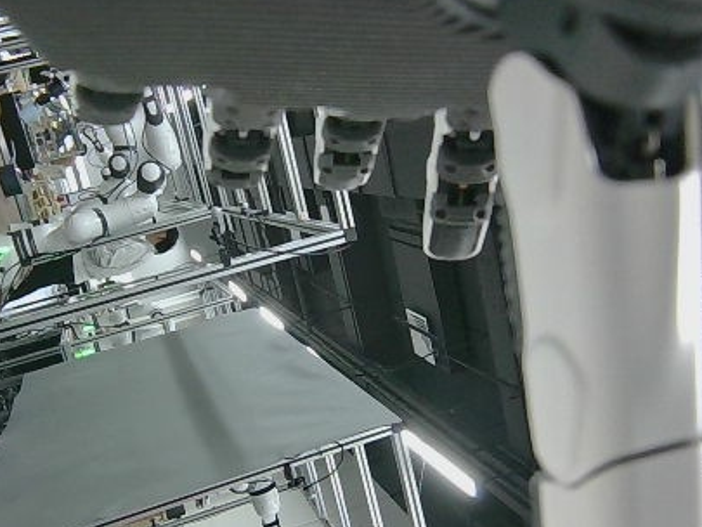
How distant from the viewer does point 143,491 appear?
7.914ft

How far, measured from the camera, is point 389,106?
4.11 inches

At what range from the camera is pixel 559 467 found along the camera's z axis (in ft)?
0.363

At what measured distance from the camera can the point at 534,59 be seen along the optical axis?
0.087m

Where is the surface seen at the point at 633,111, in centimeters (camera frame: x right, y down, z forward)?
(2.8, -1.5, 8.4)

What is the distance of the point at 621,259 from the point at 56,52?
0.071m

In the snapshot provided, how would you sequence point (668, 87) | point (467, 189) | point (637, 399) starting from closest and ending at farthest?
point (668, 87)
point (637, 399)
point (467, 189)

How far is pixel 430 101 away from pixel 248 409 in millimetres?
2925

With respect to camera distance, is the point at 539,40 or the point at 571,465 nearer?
the point at 539,40

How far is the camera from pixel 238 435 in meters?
2.710

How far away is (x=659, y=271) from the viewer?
0.306ft

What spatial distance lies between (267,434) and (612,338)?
2.662m

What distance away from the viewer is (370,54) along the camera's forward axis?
94 mm

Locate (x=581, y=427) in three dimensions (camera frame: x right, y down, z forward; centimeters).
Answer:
(2.9, 2.1, 10.4)

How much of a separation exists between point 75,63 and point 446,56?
45 mm

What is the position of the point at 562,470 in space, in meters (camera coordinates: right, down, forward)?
(0.028, 0.028, 0.110)

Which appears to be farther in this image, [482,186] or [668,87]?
[482,186]

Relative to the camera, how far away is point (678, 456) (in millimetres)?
105

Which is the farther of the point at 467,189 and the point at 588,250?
the point at 467,189

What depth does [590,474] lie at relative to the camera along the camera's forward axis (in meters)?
0.107

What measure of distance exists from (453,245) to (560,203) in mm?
154

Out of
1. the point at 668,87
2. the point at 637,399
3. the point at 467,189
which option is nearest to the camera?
the point at 668,87
